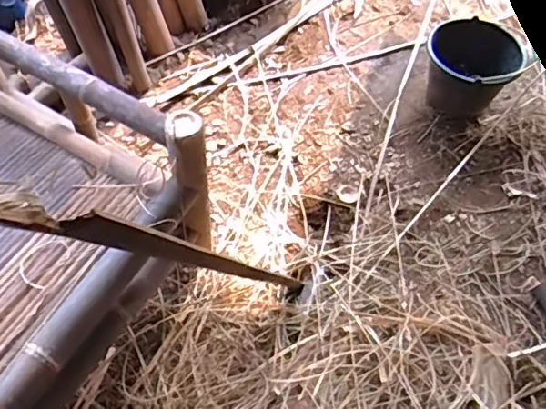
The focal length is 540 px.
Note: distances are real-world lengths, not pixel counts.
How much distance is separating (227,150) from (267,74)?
31.7 cm

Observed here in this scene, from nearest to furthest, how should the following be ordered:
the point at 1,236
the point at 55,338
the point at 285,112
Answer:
1. the point at 55,338
2. the point at 1,236
3. the point at 285,112

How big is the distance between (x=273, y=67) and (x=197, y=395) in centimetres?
103.9

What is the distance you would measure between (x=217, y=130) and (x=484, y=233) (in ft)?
2.657

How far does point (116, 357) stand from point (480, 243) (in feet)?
3.190

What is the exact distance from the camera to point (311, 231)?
1.466 m

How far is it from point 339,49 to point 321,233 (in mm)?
698

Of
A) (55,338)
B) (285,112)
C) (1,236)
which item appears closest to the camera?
(55,338)

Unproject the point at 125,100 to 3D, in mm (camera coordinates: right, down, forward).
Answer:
(-297, -209, 1091)

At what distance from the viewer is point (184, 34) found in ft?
5.947

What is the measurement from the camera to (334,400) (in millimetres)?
1181

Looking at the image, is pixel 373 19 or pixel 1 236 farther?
pixel 373 19

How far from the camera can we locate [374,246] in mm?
1431

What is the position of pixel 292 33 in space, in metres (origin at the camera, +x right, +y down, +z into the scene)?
(0.066, -0.579, 1.836)

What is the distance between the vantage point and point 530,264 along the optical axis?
1.412m

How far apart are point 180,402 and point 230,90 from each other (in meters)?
0.934

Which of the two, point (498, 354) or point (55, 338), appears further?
point (498, 354)

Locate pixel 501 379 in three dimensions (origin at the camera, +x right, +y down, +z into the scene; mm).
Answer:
(511, 391, 1213)

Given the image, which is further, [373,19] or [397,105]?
[373,19]

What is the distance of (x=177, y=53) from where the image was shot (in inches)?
68.67

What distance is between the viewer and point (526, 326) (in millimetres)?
1327

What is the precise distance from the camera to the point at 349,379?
1214mm

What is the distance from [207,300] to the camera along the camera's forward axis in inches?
51.74
